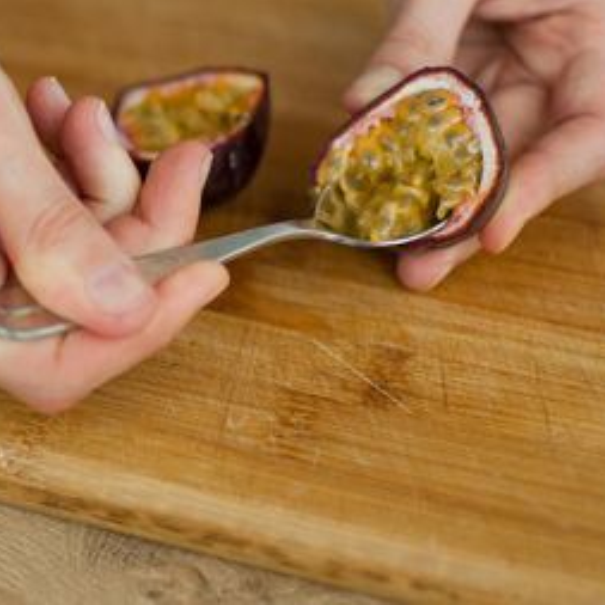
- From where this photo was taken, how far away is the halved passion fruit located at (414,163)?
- 57.5 centimetres
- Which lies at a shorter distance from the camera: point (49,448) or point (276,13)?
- point (49,448)
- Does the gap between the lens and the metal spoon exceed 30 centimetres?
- yep
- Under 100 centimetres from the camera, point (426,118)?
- yep
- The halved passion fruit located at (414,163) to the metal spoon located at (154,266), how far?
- 9.9 centimetres
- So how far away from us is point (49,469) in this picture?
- 52.1 centimetres
